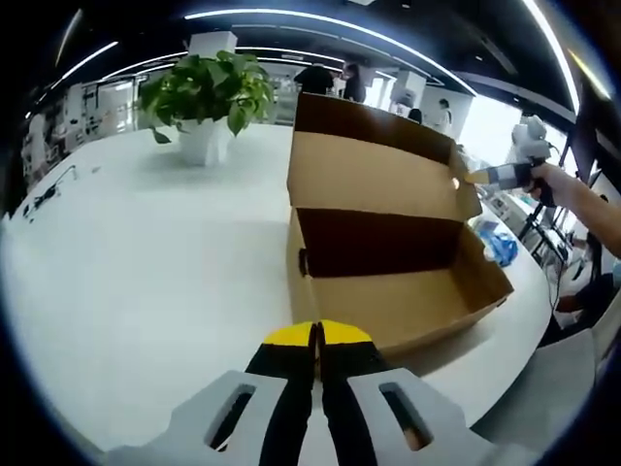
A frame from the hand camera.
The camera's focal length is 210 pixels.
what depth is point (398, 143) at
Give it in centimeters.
Approx. 28.9 cm
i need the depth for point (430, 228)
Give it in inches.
Approx. 10.7 in
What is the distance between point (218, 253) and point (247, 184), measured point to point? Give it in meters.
Approx. 0.204 m
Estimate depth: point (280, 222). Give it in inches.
Approx. 13.3 in
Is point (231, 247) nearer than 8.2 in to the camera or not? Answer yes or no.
No
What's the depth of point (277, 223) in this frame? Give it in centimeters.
Approx. 33.3 cm
